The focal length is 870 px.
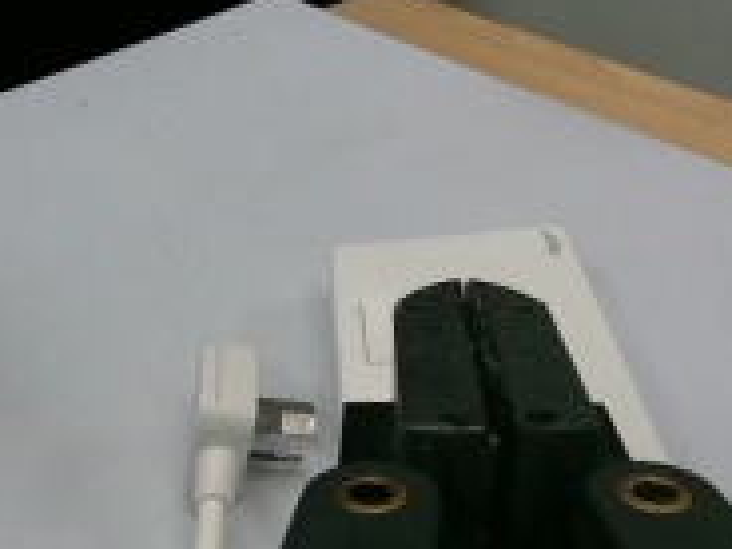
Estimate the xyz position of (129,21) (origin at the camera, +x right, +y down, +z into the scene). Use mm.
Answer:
(-303, -324, 1127)

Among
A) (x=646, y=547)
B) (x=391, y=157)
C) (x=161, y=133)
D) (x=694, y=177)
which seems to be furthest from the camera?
(x=161, y=133)

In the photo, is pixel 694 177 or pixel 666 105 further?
pixel 666 105

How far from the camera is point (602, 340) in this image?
0.859 ft

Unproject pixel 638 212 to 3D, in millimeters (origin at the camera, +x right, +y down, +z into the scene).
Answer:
(113, -26, 357)

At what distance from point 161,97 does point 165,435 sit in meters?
0.246

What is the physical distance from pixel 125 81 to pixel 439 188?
0.208m

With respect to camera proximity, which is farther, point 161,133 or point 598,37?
point 598,37

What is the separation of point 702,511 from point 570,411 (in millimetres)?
14

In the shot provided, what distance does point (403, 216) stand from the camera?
0.365 meters

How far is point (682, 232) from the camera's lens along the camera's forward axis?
0.345m

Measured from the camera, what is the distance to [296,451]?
0.874ft

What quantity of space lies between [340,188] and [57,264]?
122mm

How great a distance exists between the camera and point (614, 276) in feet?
1.067

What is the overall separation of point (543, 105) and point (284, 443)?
0.247 m

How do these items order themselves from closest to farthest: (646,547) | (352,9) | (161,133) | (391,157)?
1. (646,547)
2. (391,157)
3. (161,133)
4. (352,9)

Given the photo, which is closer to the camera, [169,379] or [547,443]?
[547,443]

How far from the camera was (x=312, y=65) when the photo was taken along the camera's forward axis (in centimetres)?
48.8

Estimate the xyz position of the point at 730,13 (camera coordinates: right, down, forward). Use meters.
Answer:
(0.590, -0.422, 1.392)

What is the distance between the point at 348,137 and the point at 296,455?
0.668ft

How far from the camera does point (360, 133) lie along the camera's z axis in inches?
16.73

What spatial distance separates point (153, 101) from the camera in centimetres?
46.3

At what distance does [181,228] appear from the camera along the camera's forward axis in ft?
1.206
